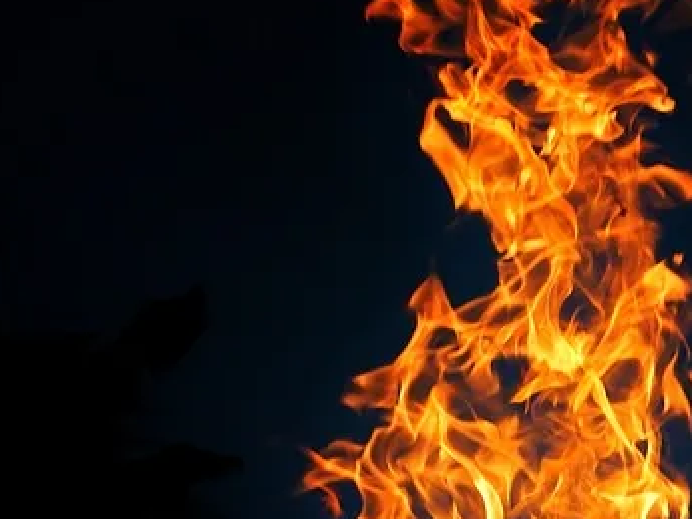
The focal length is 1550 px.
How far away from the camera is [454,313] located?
6.85m

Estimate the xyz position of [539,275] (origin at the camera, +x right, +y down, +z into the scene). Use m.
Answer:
(0.85, 0.07, 6.82)

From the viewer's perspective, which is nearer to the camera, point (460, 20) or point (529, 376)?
point (529, 376)

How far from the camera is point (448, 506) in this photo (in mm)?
6384

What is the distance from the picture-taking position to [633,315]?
654 cm

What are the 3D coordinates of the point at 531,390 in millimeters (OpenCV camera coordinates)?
(769, 546, 6445)

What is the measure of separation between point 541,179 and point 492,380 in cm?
98

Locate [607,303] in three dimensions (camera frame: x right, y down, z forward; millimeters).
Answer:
(1122, 191, 6637)

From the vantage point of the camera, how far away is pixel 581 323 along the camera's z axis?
6.60 m

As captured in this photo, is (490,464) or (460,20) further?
(460,20)

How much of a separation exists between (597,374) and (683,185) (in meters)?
1.15

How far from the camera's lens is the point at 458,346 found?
6.75m

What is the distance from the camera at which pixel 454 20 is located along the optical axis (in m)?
7.65

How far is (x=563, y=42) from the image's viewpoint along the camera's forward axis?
7.43 metres

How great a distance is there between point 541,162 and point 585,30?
824 mm

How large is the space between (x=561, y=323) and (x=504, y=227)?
1.86 ft

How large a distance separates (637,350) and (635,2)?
6.48 feet

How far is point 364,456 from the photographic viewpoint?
6.67 meters

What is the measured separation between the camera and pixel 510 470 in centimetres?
633

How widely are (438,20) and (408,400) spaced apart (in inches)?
81.6

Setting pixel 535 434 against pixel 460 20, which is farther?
pixel 460 20
